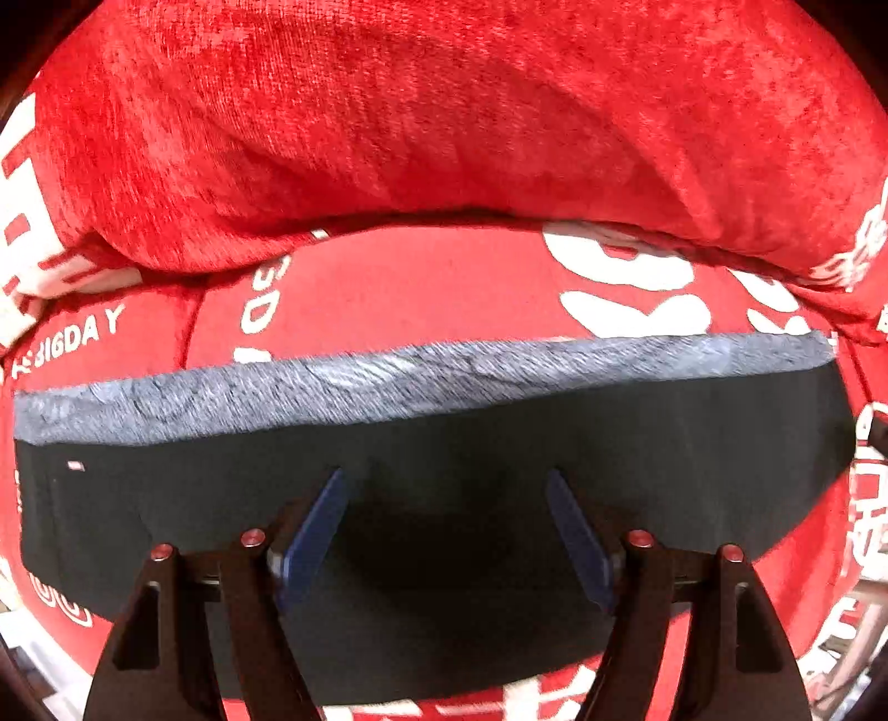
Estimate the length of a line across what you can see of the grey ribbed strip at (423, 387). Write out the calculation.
Actual size ≈ 3.0 cm
Edge pixels: (419, 347), (426, 414)
Apparent size = √((426 − 419)² + (414 − 347)²) = 67 px
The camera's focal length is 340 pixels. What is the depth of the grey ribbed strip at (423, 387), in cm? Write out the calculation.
Depth = focal length × actual size ÷ apparent size = 340 × 3.0 ÷ 67 = 15.2 cm
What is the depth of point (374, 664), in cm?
12.0
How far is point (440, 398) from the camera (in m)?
0.151
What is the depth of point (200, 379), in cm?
15.0
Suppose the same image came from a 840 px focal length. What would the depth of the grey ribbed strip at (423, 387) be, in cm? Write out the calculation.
Depth = focal length × actual size ÷ apparent size = 840 × 3.0 ÷ 67 = 37.6 cm
